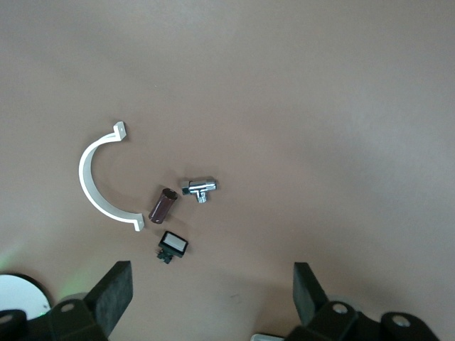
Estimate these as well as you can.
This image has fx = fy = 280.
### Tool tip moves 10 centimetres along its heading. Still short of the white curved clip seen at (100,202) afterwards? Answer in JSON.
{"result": true}

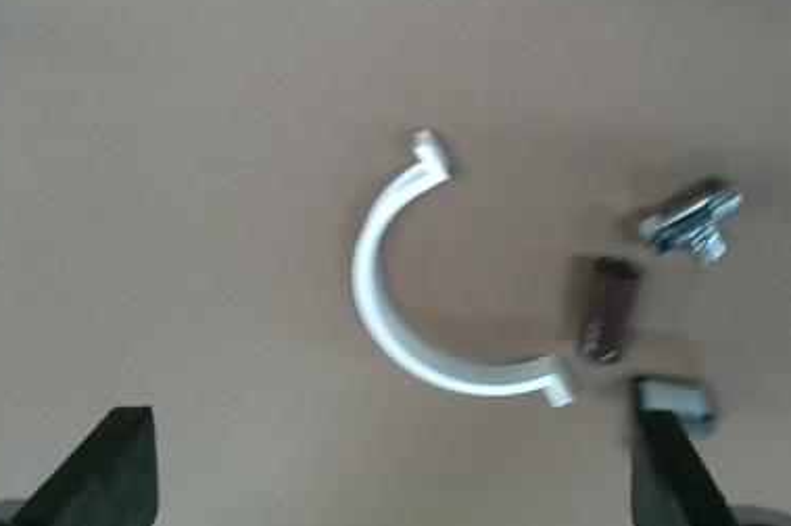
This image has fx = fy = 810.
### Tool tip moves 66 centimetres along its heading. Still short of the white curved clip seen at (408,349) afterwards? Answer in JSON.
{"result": false}

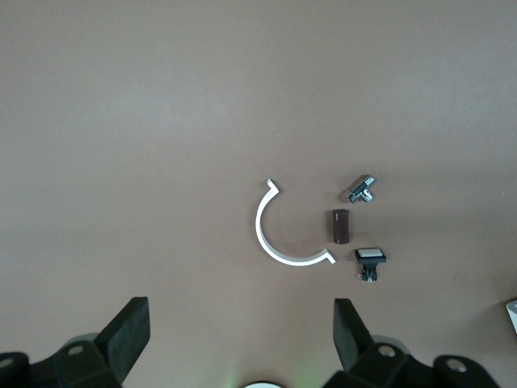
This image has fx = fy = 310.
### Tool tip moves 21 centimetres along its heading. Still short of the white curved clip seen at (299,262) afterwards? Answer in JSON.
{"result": true}

